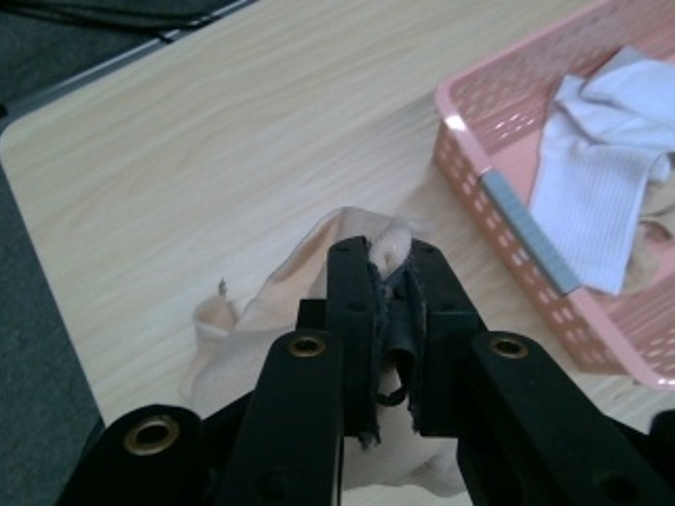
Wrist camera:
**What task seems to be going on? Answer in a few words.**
Picking up a piece of fabric

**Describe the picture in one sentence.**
A black gripper holds a pale beige cloth item over a light wood-grain table, beside a pink perforated basket with white and beige fabric items in it.

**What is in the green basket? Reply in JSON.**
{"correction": "The basket is pink, not green.", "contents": "white and beige cloth items"}

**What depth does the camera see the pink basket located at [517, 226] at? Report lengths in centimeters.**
25.2 cm from the camera.

